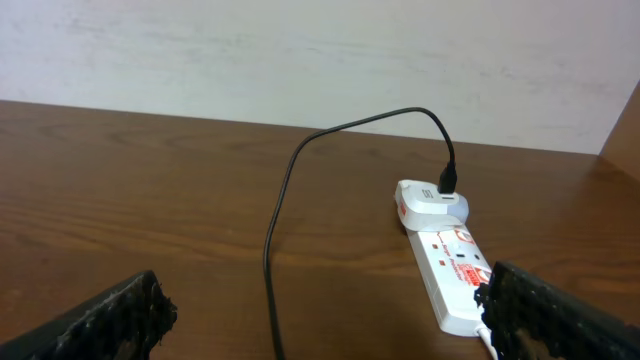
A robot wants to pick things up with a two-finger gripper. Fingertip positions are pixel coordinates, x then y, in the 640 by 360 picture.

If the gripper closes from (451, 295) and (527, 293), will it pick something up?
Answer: No

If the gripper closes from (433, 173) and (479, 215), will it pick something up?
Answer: Yes

